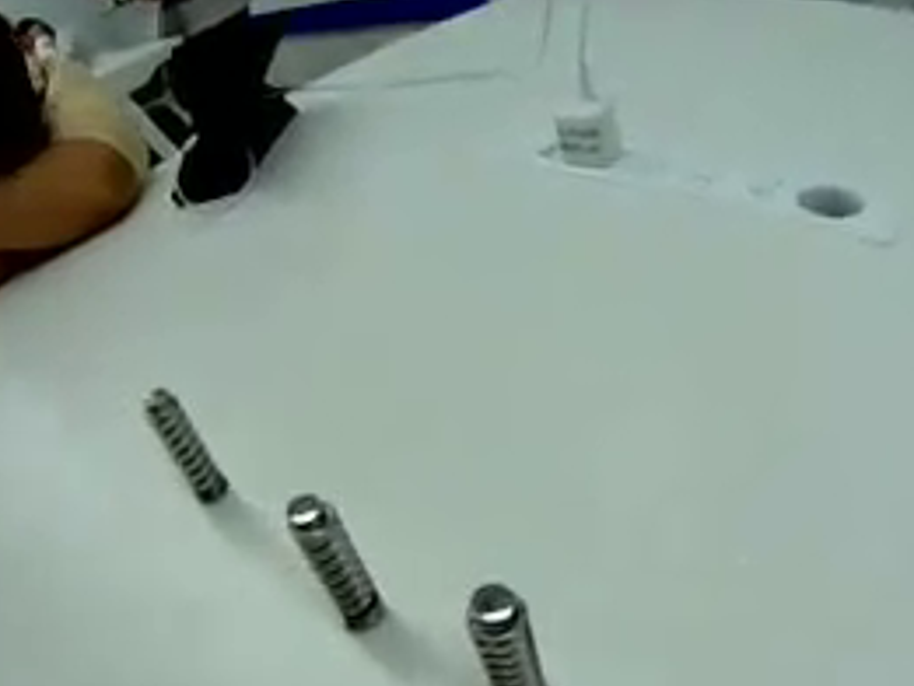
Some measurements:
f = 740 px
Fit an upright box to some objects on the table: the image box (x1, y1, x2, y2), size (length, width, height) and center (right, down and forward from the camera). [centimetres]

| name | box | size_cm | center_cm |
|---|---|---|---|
| metal spring | [287, 494, 382, 630] | [1.3, 1.0, 5.6] | [-3.7, 7.4, 22.6] |

